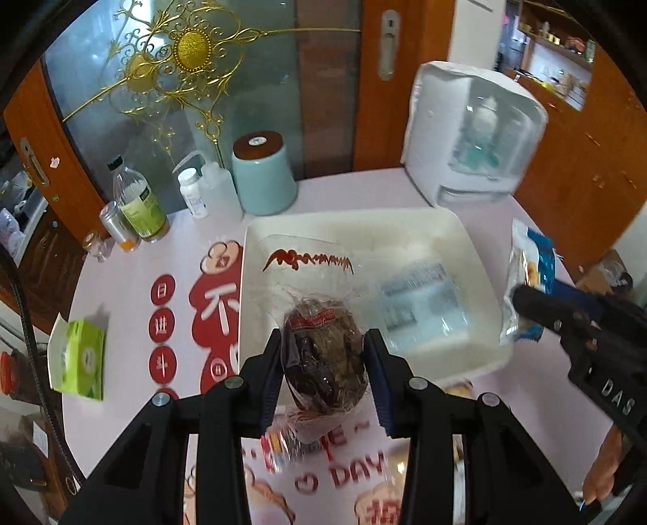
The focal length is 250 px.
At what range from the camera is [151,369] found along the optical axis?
0.299 metres

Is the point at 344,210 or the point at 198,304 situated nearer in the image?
the point at 198,304

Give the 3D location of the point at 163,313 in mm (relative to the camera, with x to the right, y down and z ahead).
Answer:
(-263, 67, 351)

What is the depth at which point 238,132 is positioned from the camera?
1.379ft

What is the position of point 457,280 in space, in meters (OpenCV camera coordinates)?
(0.212, 0.010, 0.347)

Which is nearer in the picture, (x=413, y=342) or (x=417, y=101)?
(x=413, y=342)

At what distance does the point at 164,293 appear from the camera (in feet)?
1.215

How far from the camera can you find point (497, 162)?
37.3 centimetres

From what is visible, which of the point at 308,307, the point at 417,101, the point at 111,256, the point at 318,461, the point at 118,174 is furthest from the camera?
the point at 111,256

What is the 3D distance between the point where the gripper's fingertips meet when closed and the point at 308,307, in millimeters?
38

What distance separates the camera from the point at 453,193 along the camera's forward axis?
0.422 meters

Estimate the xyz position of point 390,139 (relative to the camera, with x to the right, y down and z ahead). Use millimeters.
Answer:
(161, -312, 501)

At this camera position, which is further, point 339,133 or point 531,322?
point 339,133

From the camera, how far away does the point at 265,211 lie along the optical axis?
449 mm

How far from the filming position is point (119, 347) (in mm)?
313

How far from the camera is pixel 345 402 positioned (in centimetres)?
9.5

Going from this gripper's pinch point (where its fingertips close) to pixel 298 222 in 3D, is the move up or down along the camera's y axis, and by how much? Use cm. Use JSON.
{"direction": "up", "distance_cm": 10.7}

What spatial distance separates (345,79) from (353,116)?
0.090 m

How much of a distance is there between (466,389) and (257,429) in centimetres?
30.9

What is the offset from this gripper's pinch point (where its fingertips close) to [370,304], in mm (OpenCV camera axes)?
(67, 8, 202)

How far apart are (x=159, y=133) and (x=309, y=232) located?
1.244ft

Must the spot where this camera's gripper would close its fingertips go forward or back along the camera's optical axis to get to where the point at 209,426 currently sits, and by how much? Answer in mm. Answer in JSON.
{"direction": "back", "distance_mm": 75}

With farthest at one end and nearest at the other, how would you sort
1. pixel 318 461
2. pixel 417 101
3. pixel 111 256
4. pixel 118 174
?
pixel 111 256 > pixel 417 101 > pixel 118 174 > pixel 318 461

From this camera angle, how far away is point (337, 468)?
0.781 feet

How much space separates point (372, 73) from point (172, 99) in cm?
38.1

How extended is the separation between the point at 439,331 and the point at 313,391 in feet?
0.885

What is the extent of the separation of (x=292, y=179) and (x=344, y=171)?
192 mm
